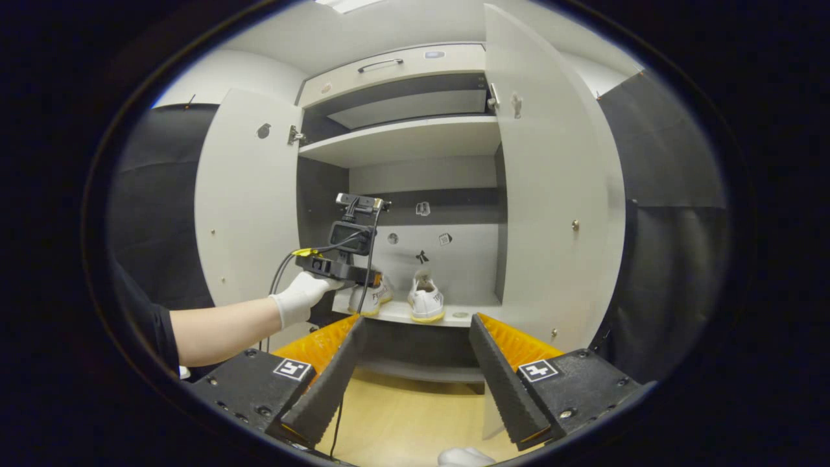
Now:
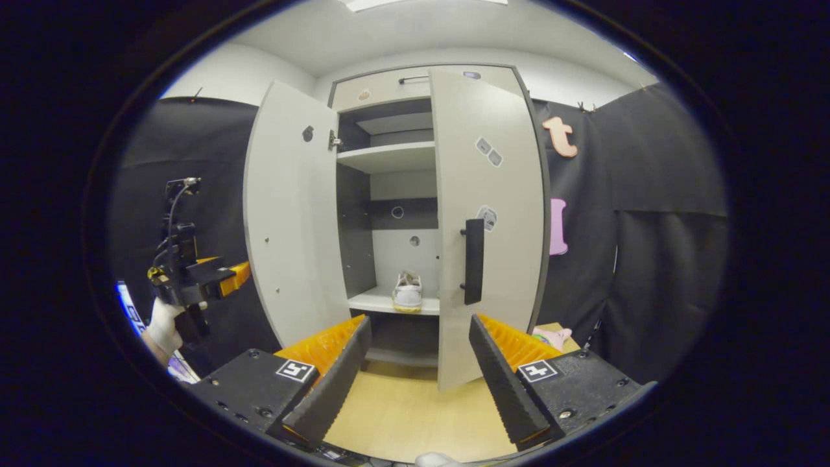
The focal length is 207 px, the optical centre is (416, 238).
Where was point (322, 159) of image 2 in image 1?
[281, 154]
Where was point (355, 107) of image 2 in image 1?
[318, 101]
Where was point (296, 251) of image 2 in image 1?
[246, 244]
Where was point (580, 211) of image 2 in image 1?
hidden
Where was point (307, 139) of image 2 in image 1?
[262, 135]
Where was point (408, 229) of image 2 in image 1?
[387, 226]
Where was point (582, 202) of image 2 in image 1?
hidden
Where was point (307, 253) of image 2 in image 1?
[259, 246]
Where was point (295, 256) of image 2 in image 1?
[245, 249]
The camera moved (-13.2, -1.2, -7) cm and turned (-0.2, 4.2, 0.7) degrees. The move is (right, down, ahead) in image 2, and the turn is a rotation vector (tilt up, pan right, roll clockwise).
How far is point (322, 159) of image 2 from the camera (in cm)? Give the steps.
Match in image 1: (281, 154)
Lens distortion: too large to triangulate
Estimated depth ≈ 42.5 cm
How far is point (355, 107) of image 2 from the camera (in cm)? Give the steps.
Match in image 1: (318, 101)
Lens distortion: too large to triangulate
Estimated depth ≈ 44.3 cm
